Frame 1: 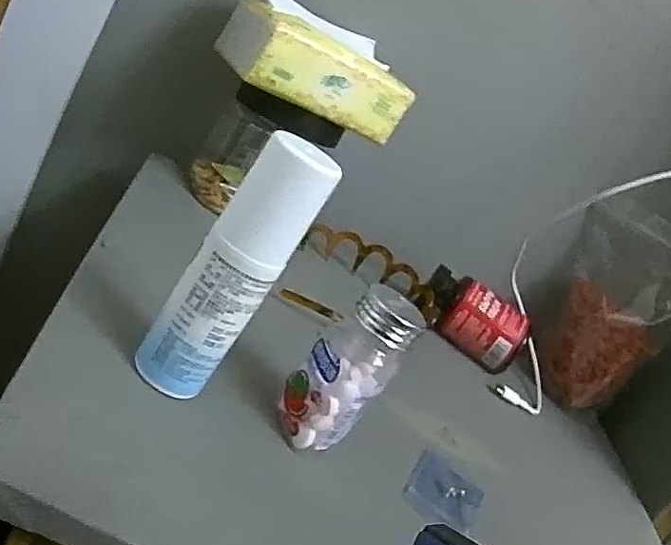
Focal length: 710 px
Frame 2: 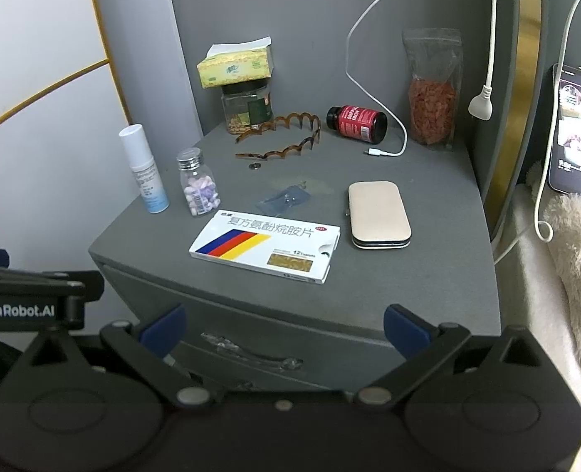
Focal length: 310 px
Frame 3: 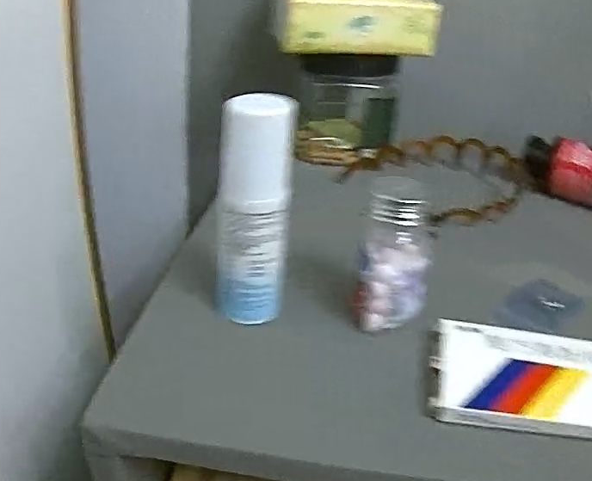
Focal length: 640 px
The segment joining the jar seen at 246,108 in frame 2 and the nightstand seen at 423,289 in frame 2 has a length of 40.9 cm.
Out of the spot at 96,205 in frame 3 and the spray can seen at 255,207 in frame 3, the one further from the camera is the spot at 96,205 in frame 3.
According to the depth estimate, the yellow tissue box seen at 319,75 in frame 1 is 46.0 cm from the camera.
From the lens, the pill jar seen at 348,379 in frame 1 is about 31.0 cm away.
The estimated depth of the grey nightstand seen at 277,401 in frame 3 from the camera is 29.0 cm.
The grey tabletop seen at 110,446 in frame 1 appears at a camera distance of 24.7 cm.
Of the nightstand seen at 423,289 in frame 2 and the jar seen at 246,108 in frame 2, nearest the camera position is the nightstand.
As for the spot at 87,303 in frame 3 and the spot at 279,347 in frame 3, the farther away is the spot at 87,303 in frame 3.
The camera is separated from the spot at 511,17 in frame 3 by 50.3 cm.
